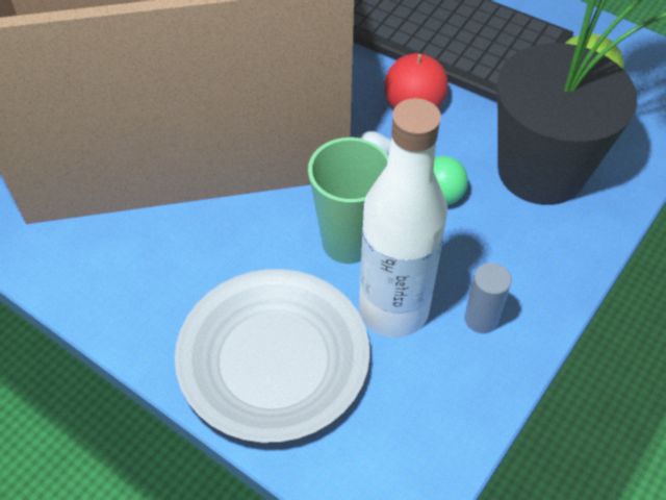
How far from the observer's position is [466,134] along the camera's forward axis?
32.63 inches

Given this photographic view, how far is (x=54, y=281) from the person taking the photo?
2.390 ft

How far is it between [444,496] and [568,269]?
0.238 metres

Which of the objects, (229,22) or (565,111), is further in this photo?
(565,111)

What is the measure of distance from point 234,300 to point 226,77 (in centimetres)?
18.3

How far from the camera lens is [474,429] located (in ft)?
2.136

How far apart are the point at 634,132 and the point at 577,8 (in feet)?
0.623

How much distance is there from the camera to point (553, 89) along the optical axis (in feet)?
2.346

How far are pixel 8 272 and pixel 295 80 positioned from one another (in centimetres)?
30.3

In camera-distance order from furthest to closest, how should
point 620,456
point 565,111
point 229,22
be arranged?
point 620,456 > point 565,111 > point 229,22

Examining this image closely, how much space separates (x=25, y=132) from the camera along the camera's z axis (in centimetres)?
67.3

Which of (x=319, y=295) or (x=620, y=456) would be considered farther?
(x=620, y=456)

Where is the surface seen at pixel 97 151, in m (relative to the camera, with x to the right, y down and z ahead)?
(-0.198, -0.083, 0.705)

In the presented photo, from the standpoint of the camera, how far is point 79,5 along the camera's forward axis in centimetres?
80.8

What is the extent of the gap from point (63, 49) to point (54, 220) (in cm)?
20.2

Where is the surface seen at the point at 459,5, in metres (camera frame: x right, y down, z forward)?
(0.139, -0.268, 0.920)

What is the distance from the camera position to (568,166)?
715 mm

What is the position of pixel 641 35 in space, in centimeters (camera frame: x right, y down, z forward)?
(33.6, -23.3, 91.3)

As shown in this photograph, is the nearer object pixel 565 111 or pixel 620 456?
pixel 565 111

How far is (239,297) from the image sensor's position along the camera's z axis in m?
0.705

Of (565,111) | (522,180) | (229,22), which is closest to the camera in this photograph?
(229,22)

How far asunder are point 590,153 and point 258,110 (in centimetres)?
28.0

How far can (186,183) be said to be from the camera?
0.758m
